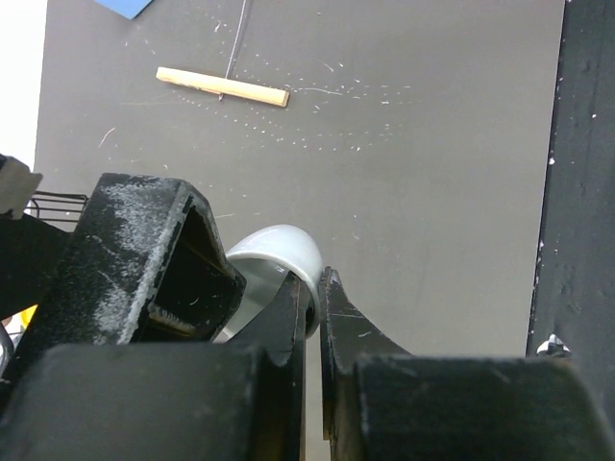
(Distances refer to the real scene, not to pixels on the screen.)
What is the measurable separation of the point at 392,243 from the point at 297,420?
237 mm

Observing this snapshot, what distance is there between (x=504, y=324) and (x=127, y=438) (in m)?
0.264

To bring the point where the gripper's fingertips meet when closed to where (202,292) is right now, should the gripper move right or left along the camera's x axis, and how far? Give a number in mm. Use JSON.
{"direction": "left", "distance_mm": 33}

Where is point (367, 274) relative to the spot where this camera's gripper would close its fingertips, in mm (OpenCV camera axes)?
(43, 15, 150)

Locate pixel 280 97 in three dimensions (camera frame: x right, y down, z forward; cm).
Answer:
(-2.9, -12.0, 33.7)

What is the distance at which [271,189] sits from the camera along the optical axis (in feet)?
1.151

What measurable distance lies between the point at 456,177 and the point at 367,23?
149mm

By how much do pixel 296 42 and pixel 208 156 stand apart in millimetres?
144

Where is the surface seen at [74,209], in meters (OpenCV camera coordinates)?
(-0.335, -0.030, 0.523)

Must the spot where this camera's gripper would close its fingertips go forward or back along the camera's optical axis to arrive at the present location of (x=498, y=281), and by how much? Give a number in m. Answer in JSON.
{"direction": "forward", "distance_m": 0.101}

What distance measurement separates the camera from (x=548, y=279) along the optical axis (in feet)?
0.769

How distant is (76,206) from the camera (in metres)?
0.521

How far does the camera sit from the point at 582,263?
225mm

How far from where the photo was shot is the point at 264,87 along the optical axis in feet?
1.127

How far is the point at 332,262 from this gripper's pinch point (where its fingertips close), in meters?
0.167

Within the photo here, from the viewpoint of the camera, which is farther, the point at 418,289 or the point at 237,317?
the point at 418,289

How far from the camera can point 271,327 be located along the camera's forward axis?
0.290 feet

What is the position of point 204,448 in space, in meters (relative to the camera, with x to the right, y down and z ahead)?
(-0.008, 0.017, 0.029)

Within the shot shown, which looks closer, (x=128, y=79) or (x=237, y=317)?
(x=237, y=317)

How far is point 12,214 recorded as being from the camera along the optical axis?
62 mm

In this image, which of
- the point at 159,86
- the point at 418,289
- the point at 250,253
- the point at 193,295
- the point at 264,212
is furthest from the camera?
the point at 159,86

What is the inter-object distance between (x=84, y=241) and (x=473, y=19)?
0.293 m

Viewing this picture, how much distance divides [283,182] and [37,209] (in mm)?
428

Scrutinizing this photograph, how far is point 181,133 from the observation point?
41.7 cm

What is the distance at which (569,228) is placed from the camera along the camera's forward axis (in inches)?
9.03

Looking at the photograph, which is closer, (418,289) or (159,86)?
(418,289)

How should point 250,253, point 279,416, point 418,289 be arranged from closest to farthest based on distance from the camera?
point 279,416 < point 250,253 < point 418,289
